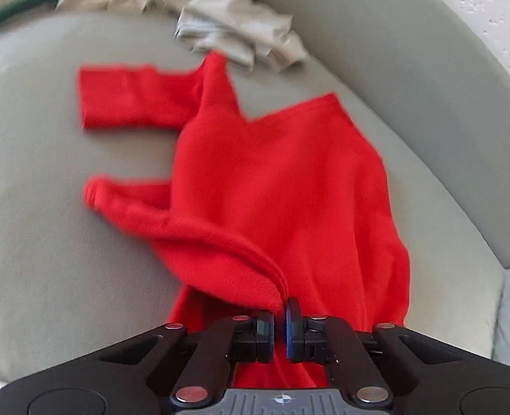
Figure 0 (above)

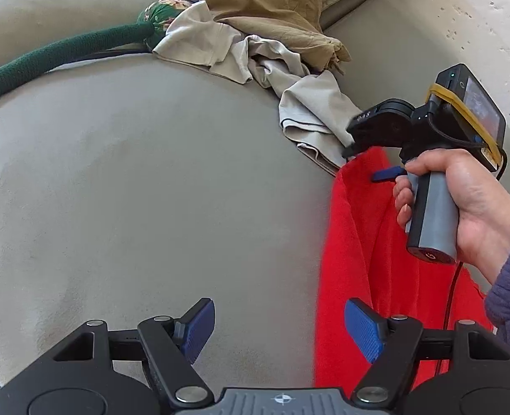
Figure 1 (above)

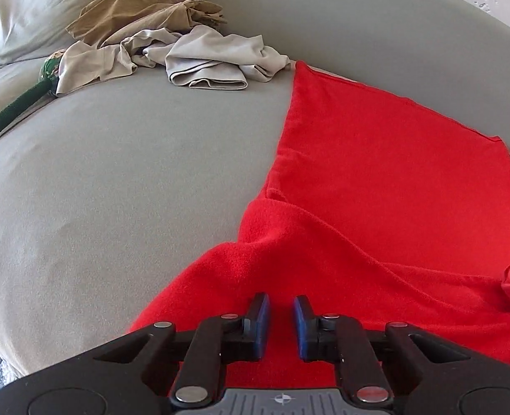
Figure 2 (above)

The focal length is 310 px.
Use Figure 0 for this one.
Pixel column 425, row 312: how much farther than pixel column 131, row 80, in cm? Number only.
3.9

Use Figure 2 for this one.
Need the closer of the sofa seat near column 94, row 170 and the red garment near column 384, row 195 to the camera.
sofa seat

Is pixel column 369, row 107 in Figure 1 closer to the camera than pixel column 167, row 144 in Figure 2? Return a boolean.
False

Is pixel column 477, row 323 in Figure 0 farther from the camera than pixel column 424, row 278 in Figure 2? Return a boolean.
True

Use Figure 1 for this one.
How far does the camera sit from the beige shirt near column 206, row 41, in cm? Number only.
35.5

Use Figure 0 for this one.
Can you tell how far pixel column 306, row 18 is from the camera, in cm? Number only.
49.4

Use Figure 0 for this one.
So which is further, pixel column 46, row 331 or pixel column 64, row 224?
pixel column 64, row 224

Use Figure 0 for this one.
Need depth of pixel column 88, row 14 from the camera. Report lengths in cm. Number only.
29.5

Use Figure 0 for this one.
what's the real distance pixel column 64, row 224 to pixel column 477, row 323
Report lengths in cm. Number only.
49.6

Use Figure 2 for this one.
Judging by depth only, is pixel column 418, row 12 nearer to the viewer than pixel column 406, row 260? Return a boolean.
False

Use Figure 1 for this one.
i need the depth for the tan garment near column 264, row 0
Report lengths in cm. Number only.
41.7

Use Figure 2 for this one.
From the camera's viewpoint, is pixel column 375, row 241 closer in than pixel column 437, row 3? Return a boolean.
True

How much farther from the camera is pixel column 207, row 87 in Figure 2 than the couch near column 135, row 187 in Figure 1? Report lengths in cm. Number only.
19.1

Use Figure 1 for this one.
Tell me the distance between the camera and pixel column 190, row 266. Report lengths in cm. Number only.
19.1

